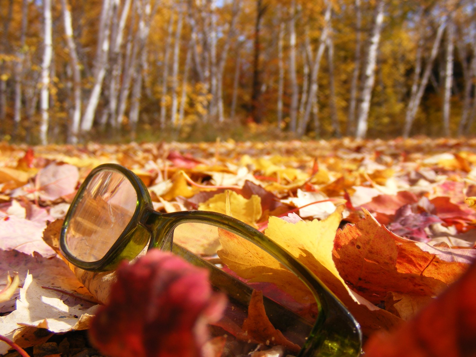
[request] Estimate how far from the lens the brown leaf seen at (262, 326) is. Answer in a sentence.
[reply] Measured from the camera, the brown leaf seen at (262, 326) is 18.8 centimeters away.
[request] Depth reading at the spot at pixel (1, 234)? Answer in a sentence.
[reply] The spot at pixel (1, 234) appears at a camera distance of 27.2 centimeters.
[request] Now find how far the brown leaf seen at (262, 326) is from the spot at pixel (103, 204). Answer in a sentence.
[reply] The distance from the spot at pixel (103, 204) to the brown leaf seen at (262, 326) is 12.5 centimeters.
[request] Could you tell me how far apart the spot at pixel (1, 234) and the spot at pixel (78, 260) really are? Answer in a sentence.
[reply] From the spot at pixel (1, 234) to the spot at pixel (78, 260) it is 6.0 centimeters.
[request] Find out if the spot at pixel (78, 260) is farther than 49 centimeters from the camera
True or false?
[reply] False.
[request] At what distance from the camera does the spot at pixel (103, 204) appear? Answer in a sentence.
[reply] The depth of the spot at pixel (103, 204) is 26.7 centimeters.
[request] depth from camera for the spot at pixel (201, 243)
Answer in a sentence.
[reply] In camera coordinates, the spot at pixel (201, 243) has a depth of 22.4 centimeters.
